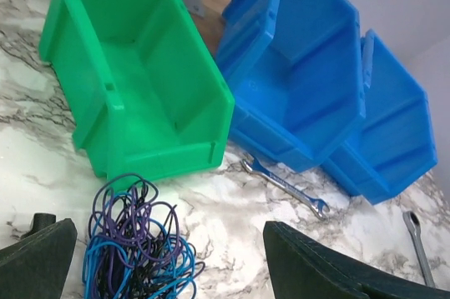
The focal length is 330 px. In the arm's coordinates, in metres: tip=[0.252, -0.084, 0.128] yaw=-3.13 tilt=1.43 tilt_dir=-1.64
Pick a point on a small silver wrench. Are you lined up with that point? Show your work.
Small silver wrench: pixel (319, 207)
Where the gripper would land if lowered vertically: (102, 275)
Gap right in the image: about 0.283 m
Gap up in the image: about 0.136 m
Image right, in the arm's axes = (cos(yaw), sin(yaw)) = (cos(-3.13), sin(-3.13)) = (-1.000, -0.012)
Image up, in the arm's axes = (-sin(yaw), cos(yaw)) = (0.012, -1.000)
Move = gap right * image right + gap up * image up = 0.283 * (-1.000, -0.012) + 0.136 * (0.012, -1.000) = (-0.281, -0.139) m
Target = tip + move = (0.252, -0.084) + (-0.281, -0.139) = (-0.029, -0.223) m
Distance to move = sqrt((-0.281)^2 + (-0.139)^2) = 0.313 m
Lined up (within 0.02 m)? 0.313 >= 0.02, so no
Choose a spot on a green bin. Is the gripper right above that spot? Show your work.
Green bin: pixel (150, 97)
Where the gripper would land if lowered vertically: (102, 275)
Gap right in the image: about 0.031 m
Gap up in the image: about 0.194 m
Image right, in the arm's axes = (cos(yaw), sin(yaw)) = (cos(-3.13), sin(-3.13)) = (-1.000, -0.012)
Image up, in the arm's axes = (-sin(yaw), cos(yaw)) = (0.012, -1.000)
Move = gap right * image right + gap up * image up = 0.031 * (-1.000, -0.012) + 0.194 * (0.012, -1.000) = (-0.029, -0.194) m
Target = tip + move = (0.252, -0.084) + (-0.029, -0.194) = (0.223, -0.278) m
Distance to move = sqrt((-0.029)^2 + (-0.194)^2) = 0.196 m
Lined up (within 0.02 m)? 0.196 >= 0.02, so no
